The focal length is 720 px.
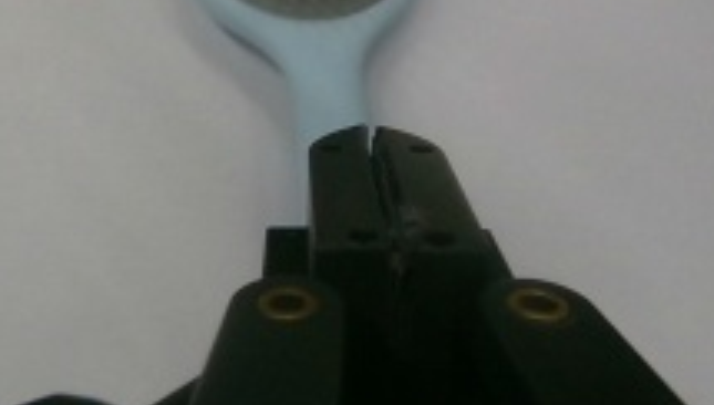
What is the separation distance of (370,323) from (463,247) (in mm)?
13

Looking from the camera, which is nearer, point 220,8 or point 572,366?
point 572,366

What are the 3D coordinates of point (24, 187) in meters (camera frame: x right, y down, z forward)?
(-0.085, -0.004, 0.179)

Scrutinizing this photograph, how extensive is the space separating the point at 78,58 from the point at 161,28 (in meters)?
0.025

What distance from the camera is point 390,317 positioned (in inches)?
3.05

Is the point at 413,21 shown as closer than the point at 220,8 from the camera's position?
No

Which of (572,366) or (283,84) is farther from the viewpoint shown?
(283,84)

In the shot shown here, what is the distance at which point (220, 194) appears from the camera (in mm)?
189

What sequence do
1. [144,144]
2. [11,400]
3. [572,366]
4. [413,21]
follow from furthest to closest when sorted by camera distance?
[413,21] > [144,144] > [11,400] > [572,366]

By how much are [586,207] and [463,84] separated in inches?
1.91

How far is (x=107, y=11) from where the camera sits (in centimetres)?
20.0

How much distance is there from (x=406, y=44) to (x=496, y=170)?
0.150ft

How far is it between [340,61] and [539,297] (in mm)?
125

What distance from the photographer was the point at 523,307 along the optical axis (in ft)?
0.237

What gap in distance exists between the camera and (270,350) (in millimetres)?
65

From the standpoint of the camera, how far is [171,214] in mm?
184

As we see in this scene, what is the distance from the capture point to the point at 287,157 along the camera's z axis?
0.640 ft

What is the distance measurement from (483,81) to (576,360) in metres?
0.157

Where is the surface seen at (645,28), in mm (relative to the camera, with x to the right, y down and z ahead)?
(90, -55, 231)

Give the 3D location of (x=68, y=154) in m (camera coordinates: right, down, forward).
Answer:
(-0.076, -0.013, 0.184)

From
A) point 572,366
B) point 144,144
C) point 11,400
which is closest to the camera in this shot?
point 572,366

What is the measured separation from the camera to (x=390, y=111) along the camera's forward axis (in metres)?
0.205

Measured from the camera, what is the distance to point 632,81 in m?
0.223
